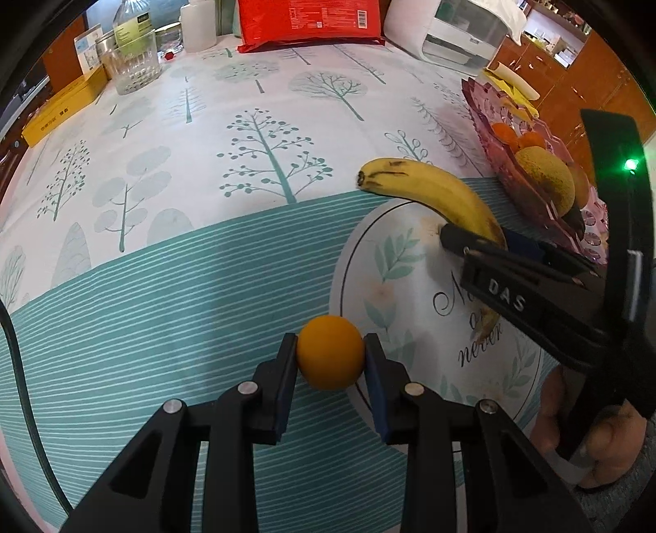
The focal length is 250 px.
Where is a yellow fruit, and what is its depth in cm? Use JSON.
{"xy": [331, 345], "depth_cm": 10.2}
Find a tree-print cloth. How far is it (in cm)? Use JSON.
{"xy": [176, 228], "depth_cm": 14.5}
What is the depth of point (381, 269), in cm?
15.8
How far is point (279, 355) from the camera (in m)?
0.097
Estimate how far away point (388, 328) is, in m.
0.145
